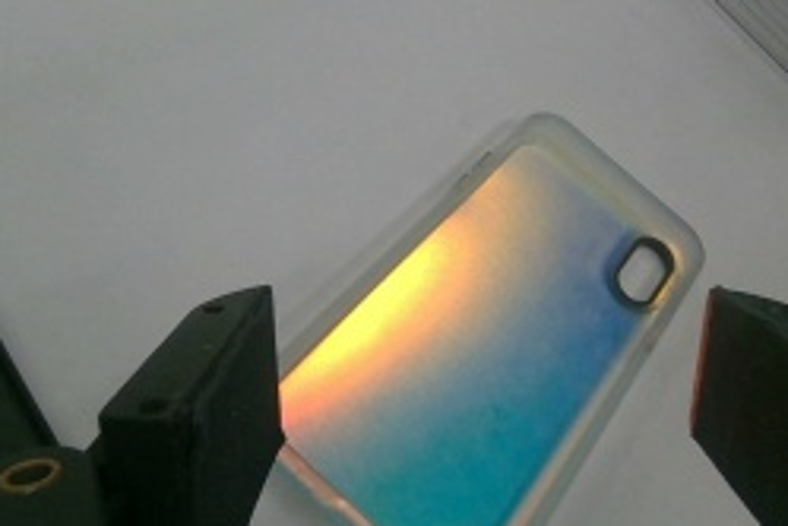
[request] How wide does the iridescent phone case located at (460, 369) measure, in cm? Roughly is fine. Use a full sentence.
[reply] The iridescent phone case located at (460, 369) measures 8 centimetres across.
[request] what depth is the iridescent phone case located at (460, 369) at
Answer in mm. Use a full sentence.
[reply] Measured from the camera, the iridescent phone case located at (460, 369) is 185 millimetres away.
